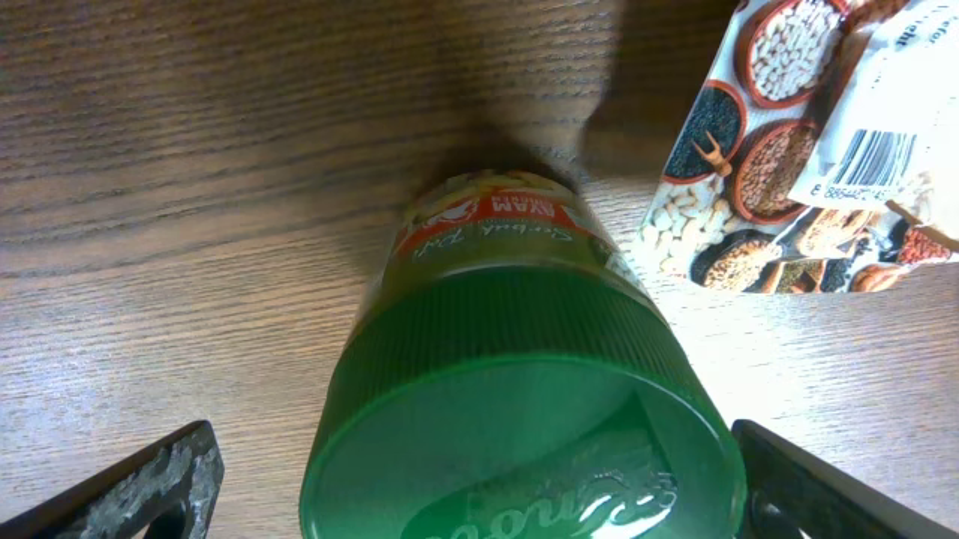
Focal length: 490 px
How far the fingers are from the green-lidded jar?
36 millimetres in a straight line.
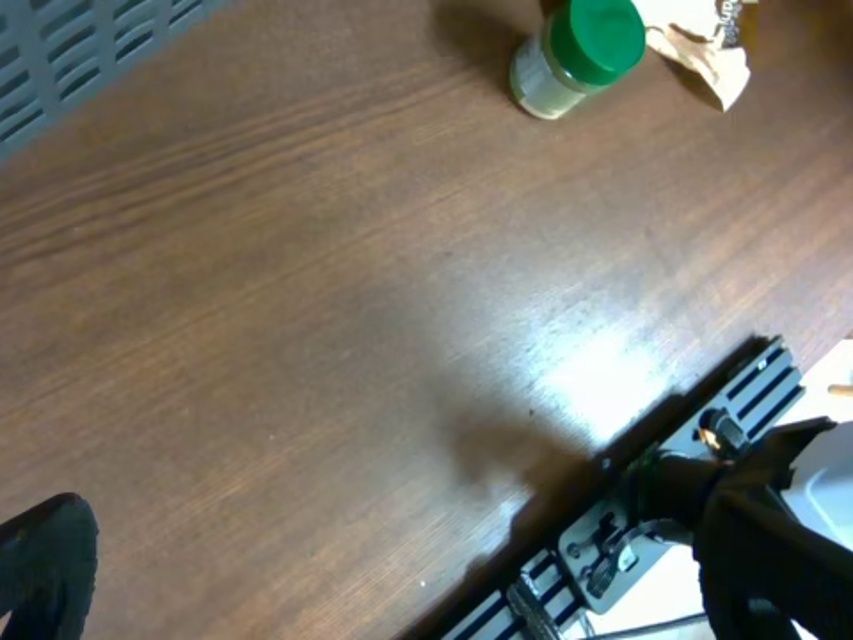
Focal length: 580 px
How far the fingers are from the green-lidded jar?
381 millimetres in a straight line.
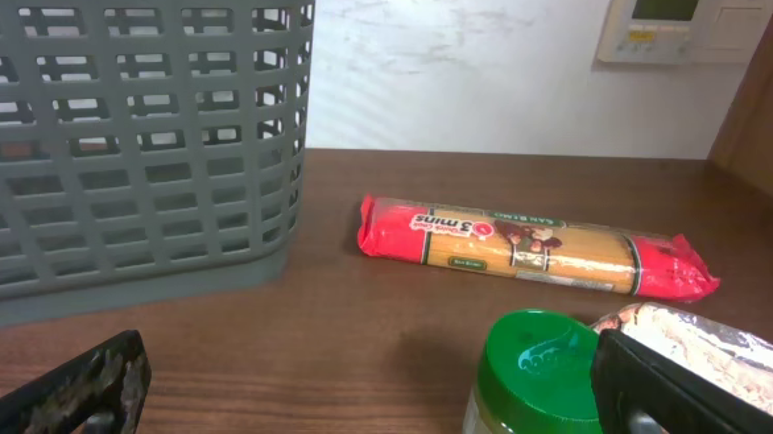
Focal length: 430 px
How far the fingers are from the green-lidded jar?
126 millimetres in a straight line.
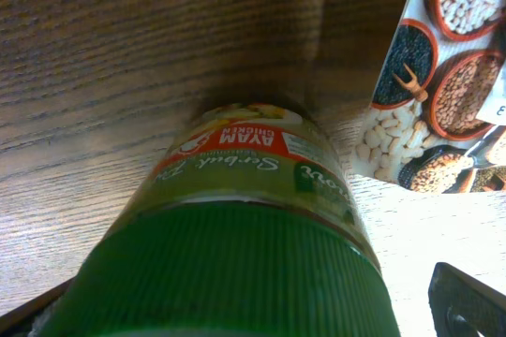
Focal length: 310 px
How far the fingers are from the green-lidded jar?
56 millimetres in a straight line.
